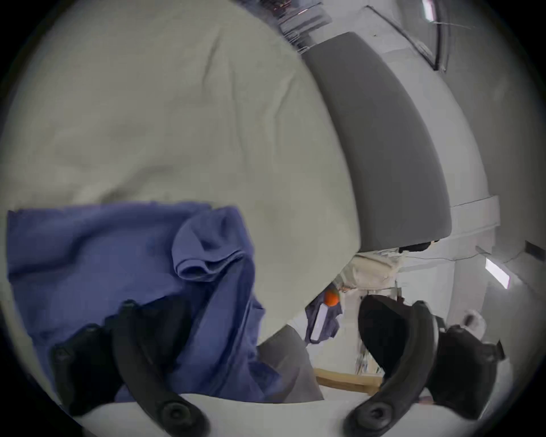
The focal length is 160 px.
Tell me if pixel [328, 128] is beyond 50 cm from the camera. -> yes
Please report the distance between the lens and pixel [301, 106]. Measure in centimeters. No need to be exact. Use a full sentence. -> The range from the camera to pixel [301, 106] is 46 cm.
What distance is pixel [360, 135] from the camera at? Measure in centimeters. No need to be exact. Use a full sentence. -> Pixel [360, 135] lies at roughly 67 cm from the camera.
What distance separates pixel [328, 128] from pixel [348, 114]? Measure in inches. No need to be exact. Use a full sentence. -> The actual distance between pixel [328, 128] and pixel [348, 114] is close to 7 in.
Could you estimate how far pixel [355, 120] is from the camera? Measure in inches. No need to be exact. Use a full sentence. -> In camera coordinates, pixel [355, 120] has a depth of 27 in.
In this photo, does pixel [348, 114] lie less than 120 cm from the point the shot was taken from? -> yes
